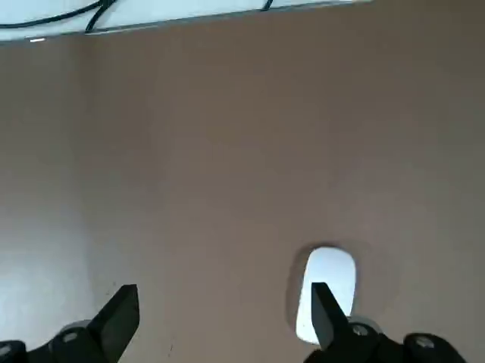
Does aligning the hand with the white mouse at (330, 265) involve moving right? yep
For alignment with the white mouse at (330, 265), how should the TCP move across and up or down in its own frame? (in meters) It's 0.105 m to the right and 0.057 m down in the gripper's frame.
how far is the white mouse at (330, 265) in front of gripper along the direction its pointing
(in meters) Still 0.167 m.
